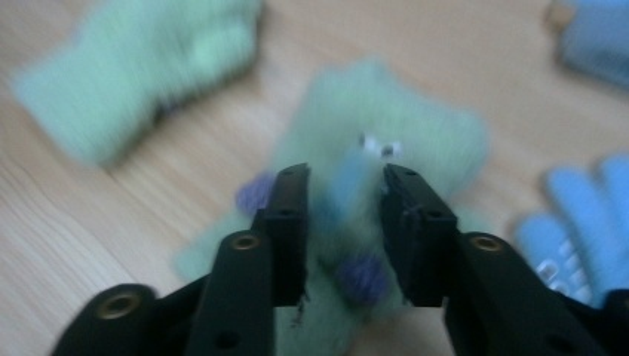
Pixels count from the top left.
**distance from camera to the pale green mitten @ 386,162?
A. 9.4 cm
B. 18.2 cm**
A. 9.4 cm

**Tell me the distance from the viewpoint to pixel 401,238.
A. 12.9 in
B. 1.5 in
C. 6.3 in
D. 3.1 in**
D. 3.1 in

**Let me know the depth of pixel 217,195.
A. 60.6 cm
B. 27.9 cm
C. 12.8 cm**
C. 12.8 cm

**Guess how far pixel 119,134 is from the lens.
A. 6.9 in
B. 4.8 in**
B. 4.8 in

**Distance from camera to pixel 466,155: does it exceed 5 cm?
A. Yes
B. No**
A. Yes

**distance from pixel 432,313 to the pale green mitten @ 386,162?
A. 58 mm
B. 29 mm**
A. 58 mm

